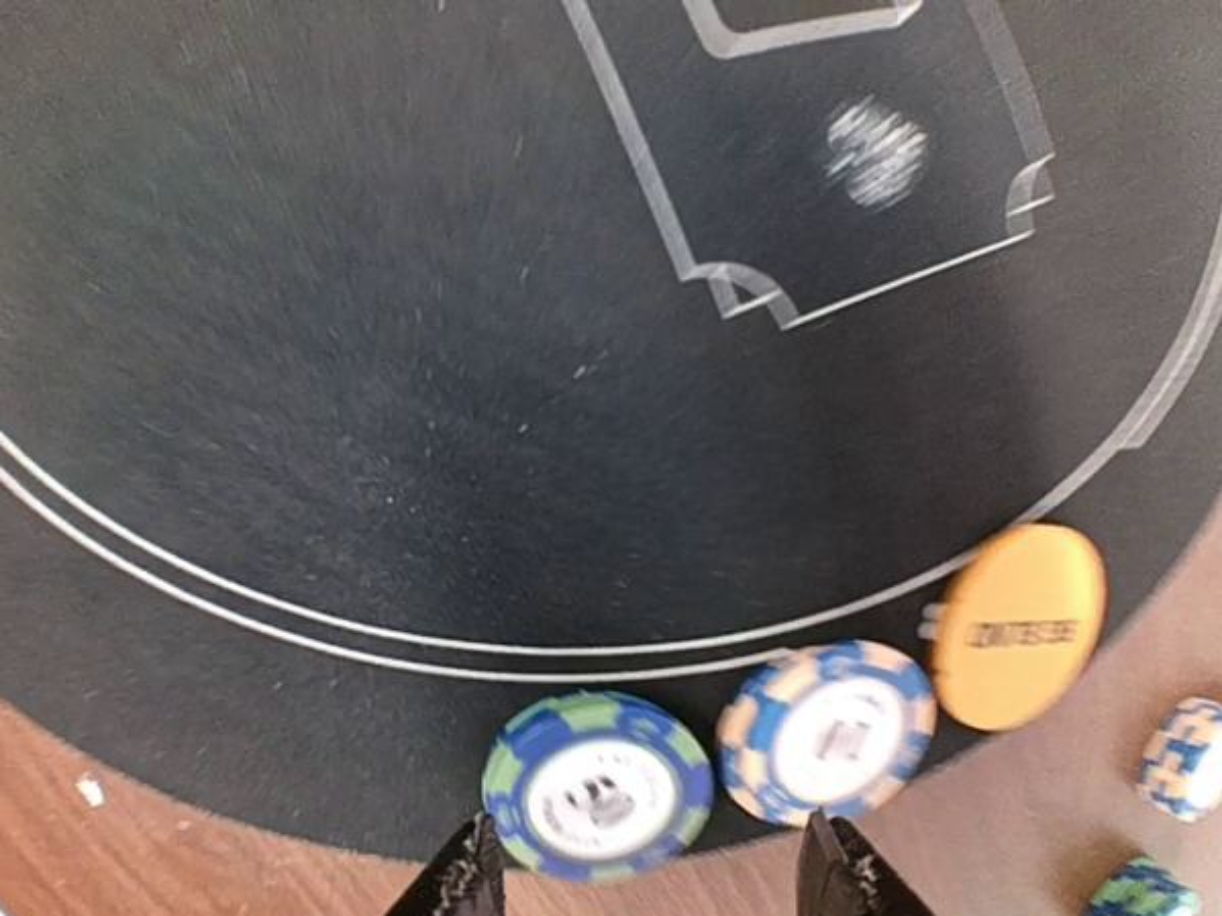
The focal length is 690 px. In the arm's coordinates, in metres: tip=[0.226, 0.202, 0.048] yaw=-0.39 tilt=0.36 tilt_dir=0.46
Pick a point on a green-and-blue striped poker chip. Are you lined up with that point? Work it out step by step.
Green-and-blue striped poker chip: pixel (598, 784)
Going straight down, the gripper lands at: (625, 779)
Error right in the image ≈ -0.004 m
Error up in the image ≈ -0.001 m
Image right, in the arm's axes = (cos(yaw), sin(yaw)) = (cos(-0.39), sin(-0.39)) = (0.925, -0.380)
Image up, in the arm's axes = (-sin(yaw), cos(yaw)) = (0.380, 0.925)
Move = error right × image right + error up × image up = -0.004 × (0.925, -0.380) + (-0.001) × (0.380, 0.925) = (-0.004, 0.001) m
New position = tip + move = (0.226, 0.202) + (-0.004, 0.001) = (0.222, 0.203) m
Distance to move = √((-0.004)² + 0.001²) = 0.004 m
Lined up (within 0.02 m)? 0.004 < 0.02, so yes
